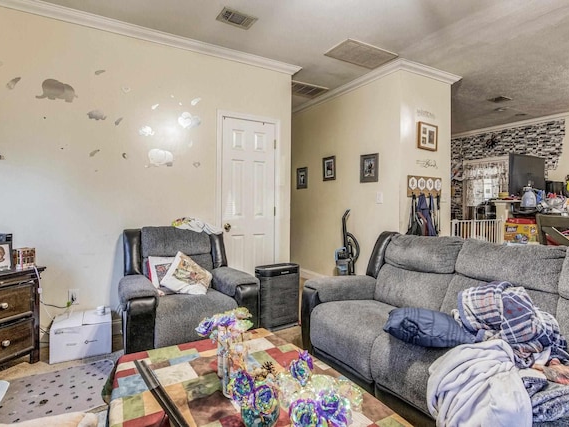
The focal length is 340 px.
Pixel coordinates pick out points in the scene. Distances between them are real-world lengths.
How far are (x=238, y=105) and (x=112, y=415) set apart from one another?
309 centimetres

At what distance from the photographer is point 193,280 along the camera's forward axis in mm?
2694

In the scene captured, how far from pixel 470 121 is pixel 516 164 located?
1911 mm

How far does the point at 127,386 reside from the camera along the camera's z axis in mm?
1373

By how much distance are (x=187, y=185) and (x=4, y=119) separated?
4.89 feet

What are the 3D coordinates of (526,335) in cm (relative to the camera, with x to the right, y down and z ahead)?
(109, 55, 157)

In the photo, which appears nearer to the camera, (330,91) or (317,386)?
(317,386)

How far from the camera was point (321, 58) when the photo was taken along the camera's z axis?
3.67m

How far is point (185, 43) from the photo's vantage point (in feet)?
10.8

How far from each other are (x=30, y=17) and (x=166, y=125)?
4.16 feet

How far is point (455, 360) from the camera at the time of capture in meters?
1.43

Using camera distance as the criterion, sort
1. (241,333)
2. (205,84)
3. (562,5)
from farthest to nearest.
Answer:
1. (205,84)
2. (562,5)
3. (241,333)

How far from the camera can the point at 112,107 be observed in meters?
3.02

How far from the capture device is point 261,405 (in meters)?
1.06

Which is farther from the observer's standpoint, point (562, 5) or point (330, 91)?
point (330, 91)

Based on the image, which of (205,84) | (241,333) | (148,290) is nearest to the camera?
(241,333)

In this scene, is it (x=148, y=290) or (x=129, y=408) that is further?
(x=148, y=290)

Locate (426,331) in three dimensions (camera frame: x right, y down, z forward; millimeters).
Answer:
(665, 553, 1629)

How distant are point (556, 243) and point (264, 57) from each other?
3.12 metres

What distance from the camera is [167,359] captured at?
1617 mm

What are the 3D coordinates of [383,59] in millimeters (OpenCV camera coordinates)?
(1051, -1638, 3686)

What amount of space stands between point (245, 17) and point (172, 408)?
9.35 feet

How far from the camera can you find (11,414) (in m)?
1.84
